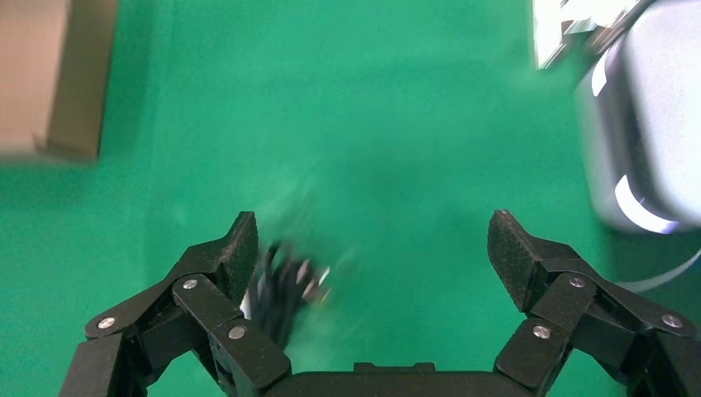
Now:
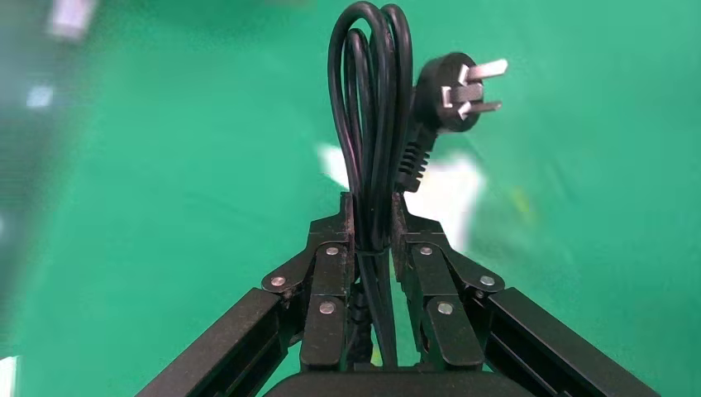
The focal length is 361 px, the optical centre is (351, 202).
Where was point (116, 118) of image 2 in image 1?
out of view
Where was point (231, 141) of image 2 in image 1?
[64, 259]
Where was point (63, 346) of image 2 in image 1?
out of view
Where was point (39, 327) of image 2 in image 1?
out of view
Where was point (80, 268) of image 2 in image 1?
out of view
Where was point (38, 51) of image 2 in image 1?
out of view
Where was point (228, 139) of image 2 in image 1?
[62, 258]
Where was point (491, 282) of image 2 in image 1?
on the gripper
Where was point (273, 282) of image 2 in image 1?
on the gripper
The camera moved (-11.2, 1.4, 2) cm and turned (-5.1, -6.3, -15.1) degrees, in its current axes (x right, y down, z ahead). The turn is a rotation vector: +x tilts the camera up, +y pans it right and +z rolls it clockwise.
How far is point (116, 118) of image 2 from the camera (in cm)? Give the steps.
Match in image 1: out of view, so can't triangulate
Depth by eye ≈ 37.1 cm
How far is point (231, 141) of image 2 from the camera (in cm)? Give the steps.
Match in image 1: (64, 259)
Lens distortion: small
With the camera's turn undone = (64, 259) rotated by (5.1, 6.3, 15.1) degrees = (123, 158)
Parallax in x = 123 − 231 = -108 px
Pixels from centre = 123 − 351 = -228 px
Depth = (focal length × move right − pixels from centre × move ahead) / parallax = (361 × (-11.2) − (-228) × 2) / (-108) = (-4043.2 − (-456)) / (-108) = -3587.2 / (-108) = 33.2 cm
